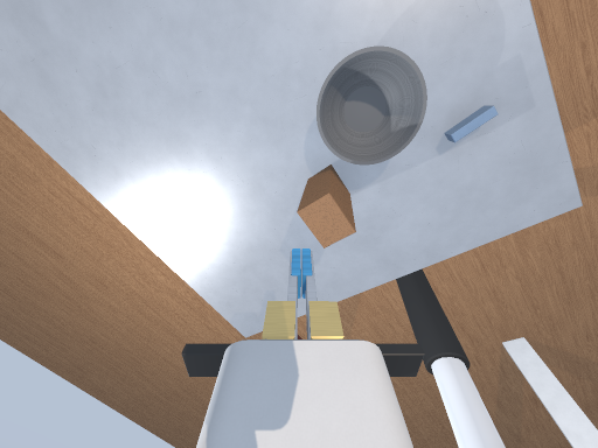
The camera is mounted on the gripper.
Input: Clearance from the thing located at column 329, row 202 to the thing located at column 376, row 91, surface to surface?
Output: 1 in
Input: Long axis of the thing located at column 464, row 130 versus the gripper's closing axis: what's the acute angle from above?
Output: 41 degrees
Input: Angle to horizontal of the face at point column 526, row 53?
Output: 0 degrees
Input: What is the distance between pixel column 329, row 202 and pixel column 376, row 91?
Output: 7 in
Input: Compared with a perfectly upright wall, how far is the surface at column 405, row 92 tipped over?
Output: 32 degrees
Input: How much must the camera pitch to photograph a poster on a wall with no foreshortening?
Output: 61 degrees
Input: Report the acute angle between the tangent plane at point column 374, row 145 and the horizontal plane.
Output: 56 degrees
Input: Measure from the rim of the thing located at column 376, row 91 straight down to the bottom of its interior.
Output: 2 in
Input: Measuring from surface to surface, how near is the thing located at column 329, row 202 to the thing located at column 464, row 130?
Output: 6 in
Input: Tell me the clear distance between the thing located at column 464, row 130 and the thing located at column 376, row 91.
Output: 2 in
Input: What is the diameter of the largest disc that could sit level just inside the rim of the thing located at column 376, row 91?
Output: 5 in
